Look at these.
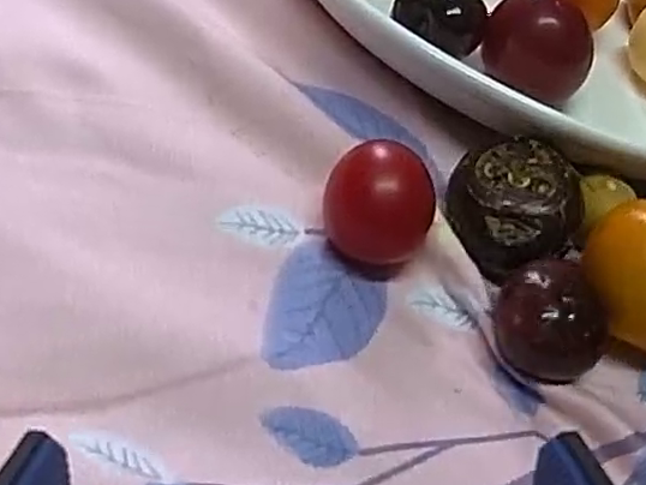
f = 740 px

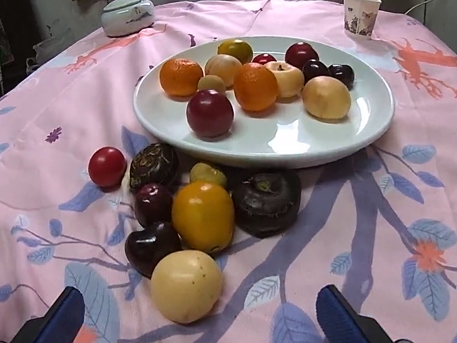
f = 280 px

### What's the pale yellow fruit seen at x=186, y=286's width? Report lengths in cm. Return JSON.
{"answer_cm": 3.9}

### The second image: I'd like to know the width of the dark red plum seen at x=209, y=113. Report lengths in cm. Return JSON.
{"answer_cm": 3.8}

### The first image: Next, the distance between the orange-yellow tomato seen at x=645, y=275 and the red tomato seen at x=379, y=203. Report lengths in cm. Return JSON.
{"answer_cm": 7.7}

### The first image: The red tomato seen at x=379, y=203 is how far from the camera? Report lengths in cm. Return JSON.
{"answer_cm": 18.5}

